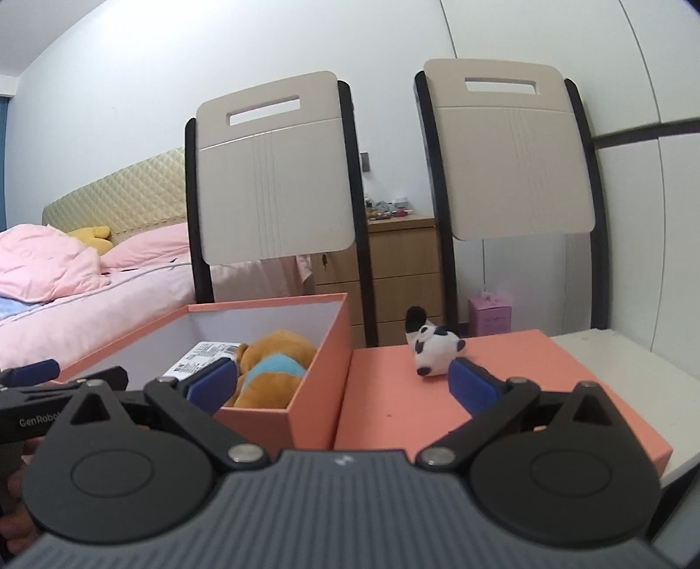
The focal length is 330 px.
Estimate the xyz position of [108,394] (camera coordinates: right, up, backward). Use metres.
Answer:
(-0.065, -0.031, -0.069)

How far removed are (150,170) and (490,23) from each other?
1572 millimetres

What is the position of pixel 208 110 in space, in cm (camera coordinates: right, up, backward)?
(-27.2, 34.9, -54.9)

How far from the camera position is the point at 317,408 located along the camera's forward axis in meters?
0.25

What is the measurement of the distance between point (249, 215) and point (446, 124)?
37.9 centimetres

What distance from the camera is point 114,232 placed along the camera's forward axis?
54.28 inches

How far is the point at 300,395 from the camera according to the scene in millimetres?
219

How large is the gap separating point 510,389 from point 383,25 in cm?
165.7

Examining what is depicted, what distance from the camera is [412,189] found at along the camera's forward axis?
1.34 m

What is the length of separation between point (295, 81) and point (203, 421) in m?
0.61

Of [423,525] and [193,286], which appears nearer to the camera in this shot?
[423,525]

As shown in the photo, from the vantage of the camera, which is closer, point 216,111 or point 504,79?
point 504,79

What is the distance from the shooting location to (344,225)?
54.0 centimetres

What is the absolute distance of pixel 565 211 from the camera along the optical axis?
0.47 metres

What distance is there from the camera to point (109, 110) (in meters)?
1.36

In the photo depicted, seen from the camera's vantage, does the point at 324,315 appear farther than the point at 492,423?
Yes

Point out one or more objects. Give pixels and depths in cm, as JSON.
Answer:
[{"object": "black-and-white panda plush", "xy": [431, 348], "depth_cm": 35.7}, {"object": "orange plush", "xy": [274, 368], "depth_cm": 37.2}, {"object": "pink lid", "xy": [393, 401], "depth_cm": 33.7}, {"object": "small purple box", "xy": [490, 315], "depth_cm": 110.7}, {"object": "tissue pack", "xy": [199, 357], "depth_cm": 43.2}]

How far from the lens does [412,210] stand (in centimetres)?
136.4
